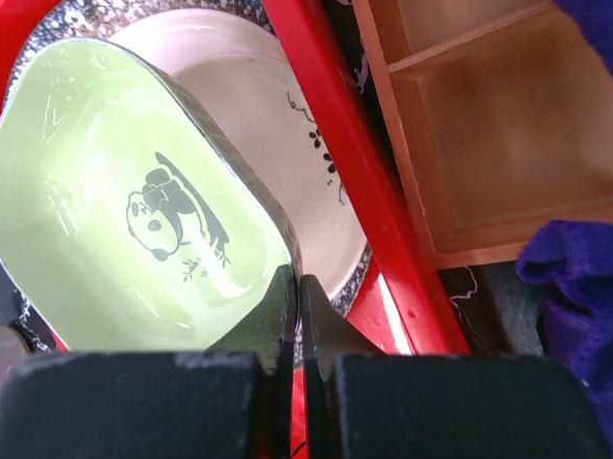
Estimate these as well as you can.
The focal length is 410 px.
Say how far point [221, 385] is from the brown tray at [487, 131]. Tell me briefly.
The distance from point [221, 385] to the brown tray at [487, 131] is 0.197 meters.
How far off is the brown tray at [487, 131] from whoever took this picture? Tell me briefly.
Along the camera's viewing axis, the brown tray at [487, 131] is 0.195 meters out.
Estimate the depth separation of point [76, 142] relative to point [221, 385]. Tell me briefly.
Depth-wise, point [76, 142] exceeds point [221, 385] by 0.160 meters.
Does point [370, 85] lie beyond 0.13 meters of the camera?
Yes
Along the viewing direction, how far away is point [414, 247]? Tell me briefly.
The range from the camera to point [414, 247] is 0.167 meters.
